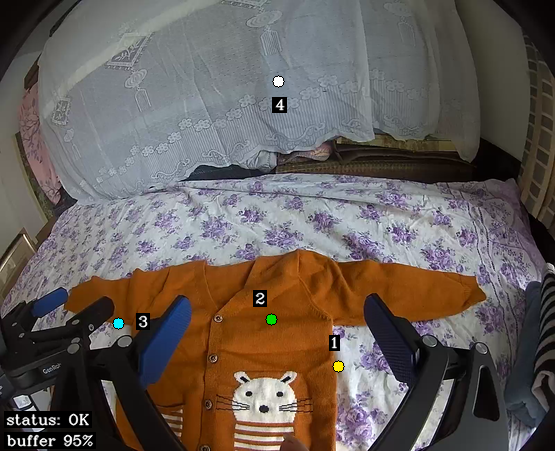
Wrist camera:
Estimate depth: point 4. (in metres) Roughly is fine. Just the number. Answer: 0.45
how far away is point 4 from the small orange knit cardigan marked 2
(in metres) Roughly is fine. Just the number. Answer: 0.55
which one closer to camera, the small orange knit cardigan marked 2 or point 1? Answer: point 1
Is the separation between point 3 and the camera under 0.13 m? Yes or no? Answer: no
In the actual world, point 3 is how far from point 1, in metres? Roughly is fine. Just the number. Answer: 0.36
